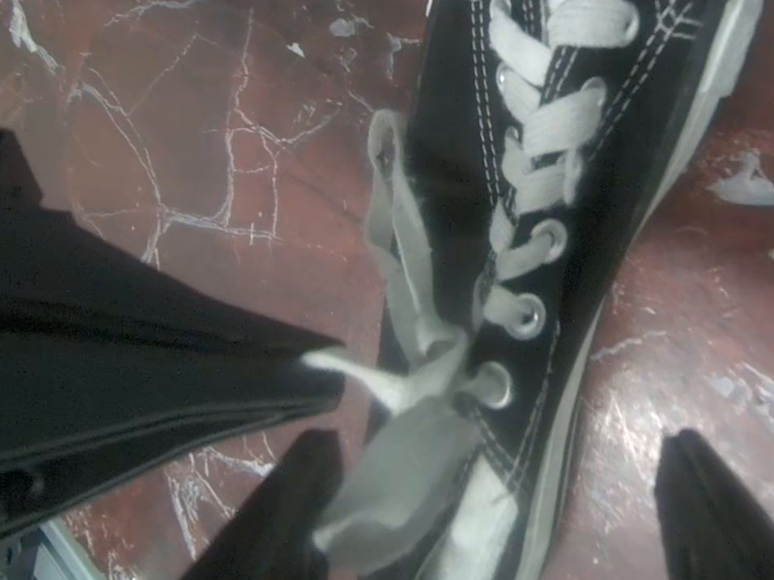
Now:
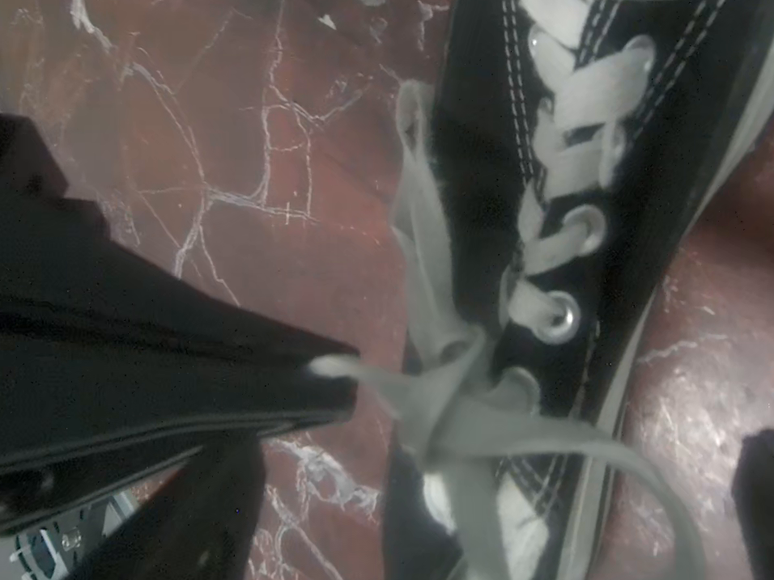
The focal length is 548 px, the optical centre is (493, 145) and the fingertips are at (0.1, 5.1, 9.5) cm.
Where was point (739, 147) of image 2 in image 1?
[674, 170]
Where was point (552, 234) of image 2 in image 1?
[521, 245]
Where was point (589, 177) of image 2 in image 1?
[554, 196]
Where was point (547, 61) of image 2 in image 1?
[515, 96]
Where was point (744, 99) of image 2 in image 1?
[678, 130]
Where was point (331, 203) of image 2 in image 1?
[298, 223]
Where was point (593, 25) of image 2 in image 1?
[556, 68]
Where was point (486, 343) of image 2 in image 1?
[466, 340]
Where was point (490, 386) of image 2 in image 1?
[468, 379]
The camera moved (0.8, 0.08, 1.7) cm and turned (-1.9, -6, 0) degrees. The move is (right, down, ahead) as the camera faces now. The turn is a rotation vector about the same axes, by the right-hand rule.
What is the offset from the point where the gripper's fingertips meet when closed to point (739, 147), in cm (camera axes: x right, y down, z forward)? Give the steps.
Same point in image 1: (674, 170)
Lens distortion: small
With the camera's turn undone = (674, 170) rotated by (1.9, 6, 0) degrees = (740, 152)
Parallax in y = 152 - 147 = 5 px, too small to triangulate
Depth: about 11.6 cm
Right of the camera = (x - centre x) * depth / focal length = (739 - 493) * 11.6 / 548 = 5.2 cm
Down from the camera = (y - centre y) * depth / focal length = (147 - 145) * 11.6 / 548 = 0.0 cm
Offset = (right, down, depth) - fingertips = (5.2, 0.0, 11.6) - (0.1, 5.1, 9.5) = (5.1, -5.1, 2.1) cm
Would closing now pinch that exact spot? no
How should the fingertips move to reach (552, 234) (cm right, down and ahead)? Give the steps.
Same point in image 1: (521, 245)
Lens distortion: small
With the camera's turn undone = (521, 245) rotated by (1.9, 6, 0) degrees = (579, 227)
Parallax in x = 579 - 552 = 27 px
Pixels from centre = 579 - 493 = 86 px
Depth = (focal length * move right - pixels from centre * move ahead) / parallax = (548 * 0.8 - 86 * 1.7) / 27 = (438.4 - 146.2) / 27 = 292.2 / 27 = 10.8 cm
Right of the camera: about 1.2 cm
Down from the camera: about 1.6 cm
Offset = (right, down, depth) - fingertips = (1.2, 1.6, 10.8) - (0.1, 5.1, 9.5) = (1.1, -3.5, 1.3) cm
Would closing now pinch that exact spot? no
